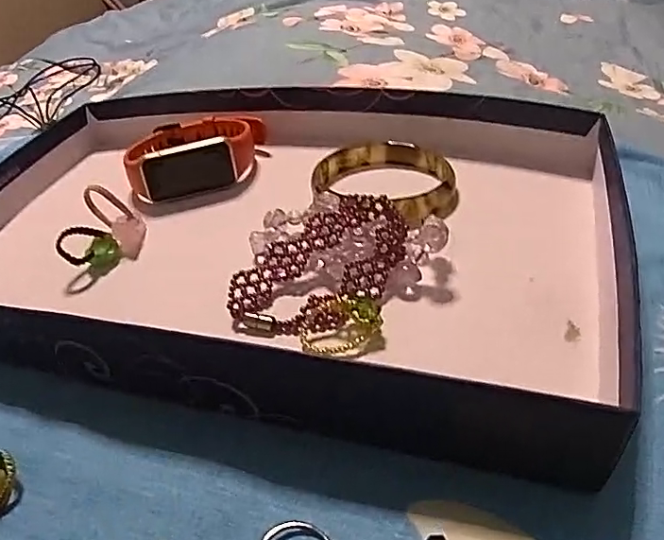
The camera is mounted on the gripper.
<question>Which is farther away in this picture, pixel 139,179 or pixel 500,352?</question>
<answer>pixel 139,179</answer>
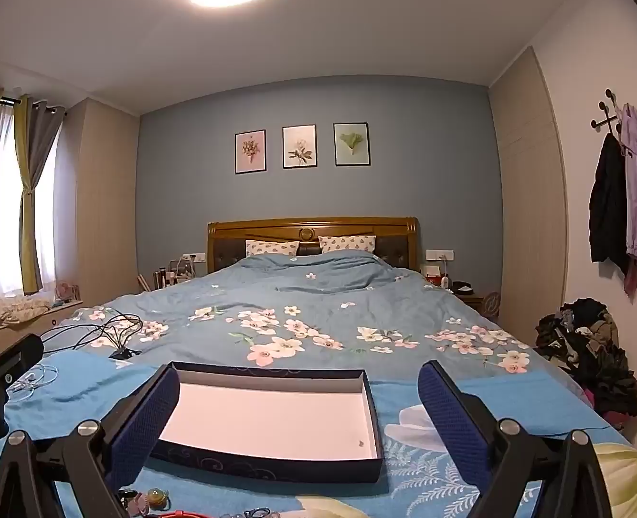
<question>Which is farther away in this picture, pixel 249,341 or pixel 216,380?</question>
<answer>pixel 249,341</answer>
